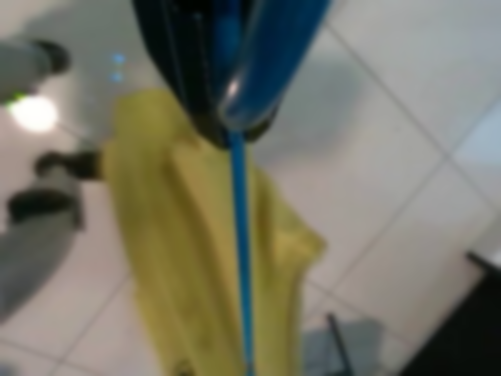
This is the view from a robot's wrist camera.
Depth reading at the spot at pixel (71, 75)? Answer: 0.781 m
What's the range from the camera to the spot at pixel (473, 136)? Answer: 1.038 m
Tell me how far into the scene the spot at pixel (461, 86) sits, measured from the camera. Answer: 0.975 m
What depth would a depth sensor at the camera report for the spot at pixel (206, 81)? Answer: 0.077 m
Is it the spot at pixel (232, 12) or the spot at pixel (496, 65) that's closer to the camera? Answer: the spot at pixel (232, 12)
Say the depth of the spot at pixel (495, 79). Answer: 0.992 m
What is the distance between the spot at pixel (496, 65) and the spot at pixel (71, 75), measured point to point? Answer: 1.032 m
